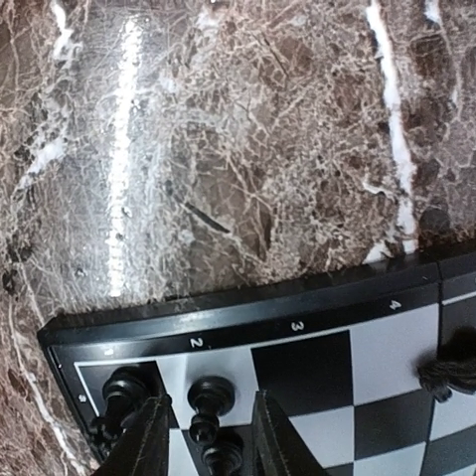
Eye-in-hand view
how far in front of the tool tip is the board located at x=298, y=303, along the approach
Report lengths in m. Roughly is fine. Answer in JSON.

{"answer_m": 0.02}

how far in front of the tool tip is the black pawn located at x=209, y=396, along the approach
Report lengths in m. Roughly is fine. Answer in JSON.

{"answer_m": 0.01}

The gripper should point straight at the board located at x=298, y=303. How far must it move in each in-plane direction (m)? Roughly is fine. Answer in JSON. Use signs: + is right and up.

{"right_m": 0.03, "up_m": 0.03}

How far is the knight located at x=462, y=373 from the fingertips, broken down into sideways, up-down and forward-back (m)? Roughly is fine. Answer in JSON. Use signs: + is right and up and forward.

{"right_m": 0.08, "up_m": 0.01, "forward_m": 0.00}

